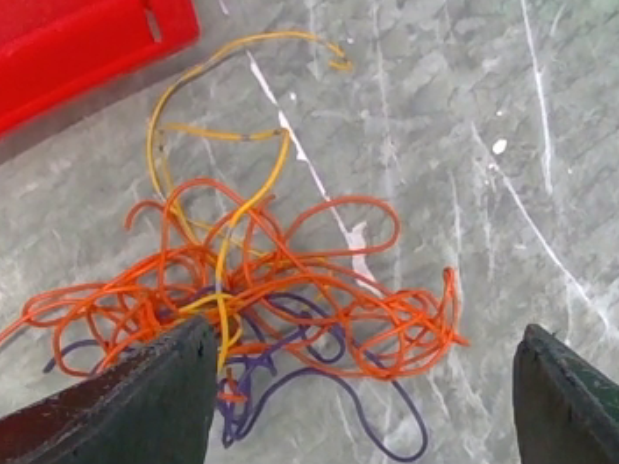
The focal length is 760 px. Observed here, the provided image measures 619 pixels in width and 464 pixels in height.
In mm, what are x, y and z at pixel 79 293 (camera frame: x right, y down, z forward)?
(-83, 23, 289)

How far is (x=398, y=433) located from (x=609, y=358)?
11.0cm

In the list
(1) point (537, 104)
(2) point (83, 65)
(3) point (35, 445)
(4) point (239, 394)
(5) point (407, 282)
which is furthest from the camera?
(1) point (537, 104)

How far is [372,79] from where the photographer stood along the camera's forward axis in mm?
327

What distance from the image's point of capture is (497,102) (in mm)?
341

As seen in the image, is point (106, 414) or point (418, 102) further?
point (418, 102)

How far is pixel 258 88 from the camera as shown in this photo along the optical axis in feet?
1.031

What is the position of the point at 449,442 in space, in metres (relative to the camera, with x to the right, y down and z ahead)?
(0.060, 0.090, 0.317)

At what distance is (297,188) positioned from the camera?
0.314 m

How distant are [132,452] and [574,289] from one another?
0.918 ft

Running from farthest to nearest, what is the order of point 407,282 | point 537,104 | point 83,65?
point 537,104 → point 407,282 → point 83,65

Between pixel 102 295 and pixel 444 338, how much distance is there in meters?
0.129

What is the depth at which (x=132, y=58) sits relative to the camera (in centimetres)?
27.2

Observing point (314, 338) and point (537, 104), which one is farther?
point (537, 104)

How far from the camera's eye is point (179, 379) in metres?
0.123

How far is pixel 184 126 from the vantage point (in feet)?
1.002

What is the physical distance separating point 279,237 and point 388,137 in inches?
2.57

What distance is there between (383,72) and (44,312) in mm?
167

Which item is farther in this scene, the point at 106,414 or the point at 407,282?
the point at 407,282

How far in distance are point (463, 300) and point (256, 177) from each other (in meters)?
0.104

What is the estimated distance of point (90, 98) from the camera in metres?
0.298

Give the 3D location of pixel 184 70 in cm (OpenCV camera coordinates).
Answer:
(-4.8, -6.4, 30.8)

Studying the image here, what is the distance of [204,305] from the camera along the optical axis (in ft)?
0.978
